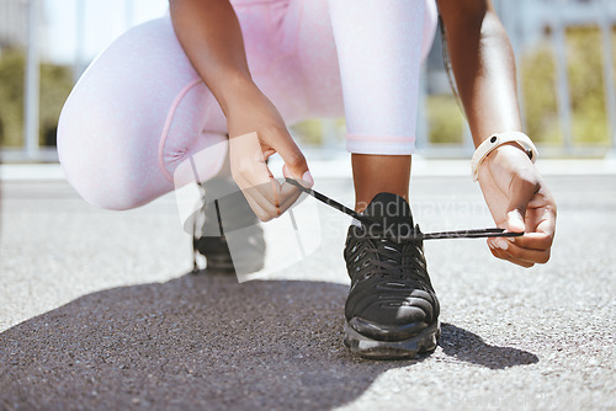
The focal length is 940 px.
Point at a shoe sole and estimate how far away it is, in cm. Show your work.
Position in the image: (392, 346)
Opposite edges: (345, 345), (436, 341)
Size in the image = √((436 - 345)² + (345 - 341)²) = 91 px
Real size ≈ 9.8 cm
Depth = focal length × real size / size in the image = 940 × 9.8 / 91 = 101.2 cm
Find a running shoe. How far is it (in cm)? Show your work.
Position in the image: (388, 286)
Opposite edges: (381, 193), (394, 358)
Size in the image = √((394 - 381)² + (358 - 193)²) = 166 px
Real size ≈ 18.4 cm
Depth = focal length × real size / size in the image = 940 × 18.4 / 166 = 104.2 cm
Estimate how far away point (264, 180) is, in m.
1.004
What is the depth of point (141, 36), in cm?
124.5
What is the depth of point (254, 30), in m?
1.352
